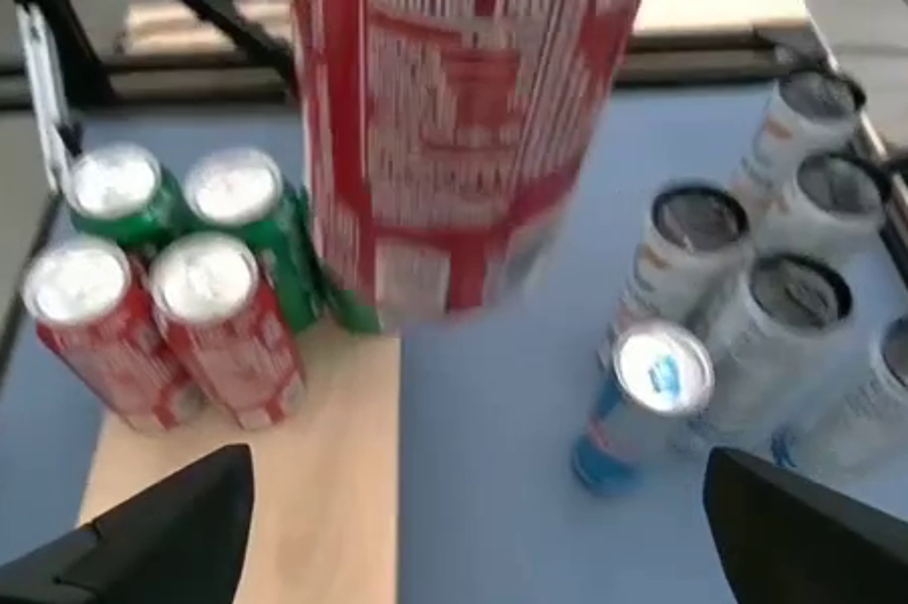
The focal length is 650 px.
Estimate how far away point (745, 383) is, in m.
0.374
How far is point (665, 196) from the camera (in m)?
0.379
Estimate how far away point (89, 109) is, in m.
0.638
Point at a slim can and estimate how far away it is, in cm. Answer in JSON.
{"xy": [693, 248], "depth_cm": 36.2}
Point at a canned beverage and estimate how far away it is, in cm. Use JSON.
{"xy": [85, 294], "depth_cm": 32.9}
